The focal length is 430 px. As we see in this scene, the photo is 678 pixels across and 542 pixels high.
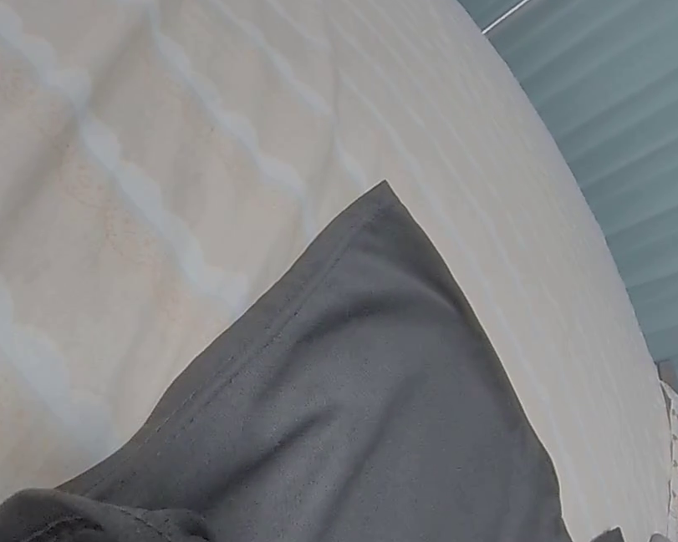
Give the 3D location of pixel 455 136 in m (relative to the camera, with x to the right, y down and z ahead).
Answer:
(0.124, -0.140, 0.471)

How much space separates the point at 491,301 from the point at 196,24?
29.0cm

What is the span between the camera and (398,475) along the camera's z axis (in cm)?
19.7

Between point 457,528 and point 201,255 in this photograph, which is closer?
point 201,255

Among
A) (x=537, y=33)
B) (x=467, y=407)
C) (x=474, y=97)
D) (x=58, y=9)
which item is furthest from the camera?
(x=537, y=33)

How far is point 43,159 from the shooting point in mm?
134

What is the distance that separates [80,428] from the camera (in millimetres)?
110

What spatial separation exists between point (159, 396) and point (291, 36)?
0.917 feet

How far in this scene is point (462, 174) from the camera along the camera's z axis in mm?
434

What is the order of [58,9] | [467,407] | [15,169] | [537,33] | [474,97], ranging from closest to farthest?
[15,169] < [58,9] < [467,407] < [474,97] < [537,33]

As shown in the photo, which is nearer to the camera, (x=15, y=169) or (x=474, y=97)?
(x=15, y=169)

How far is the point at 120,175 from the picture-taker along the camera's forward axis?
158 mm

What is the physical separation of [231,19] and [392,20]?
329 millimetres

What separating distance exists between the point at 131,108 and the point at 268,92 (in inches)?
3.80

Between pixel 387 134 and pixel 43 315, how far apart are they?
28.9 centimetres

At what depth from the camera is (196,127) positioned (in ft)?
0.654

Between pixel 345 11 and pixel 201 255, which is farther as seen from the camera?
pixel 345 11

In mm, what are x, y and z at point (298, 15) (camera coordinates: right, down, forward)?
(-21, -208, 342)

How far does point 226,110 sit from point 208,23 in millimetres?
75

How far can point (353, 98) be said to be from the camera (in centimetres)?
33.1

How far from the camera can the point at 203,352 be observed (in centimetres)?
15.1

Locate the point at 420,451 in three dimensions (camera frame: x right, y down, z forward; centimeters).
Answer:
(4.5, 8.9, 21.5)

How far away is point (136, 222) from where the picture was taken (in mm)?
155
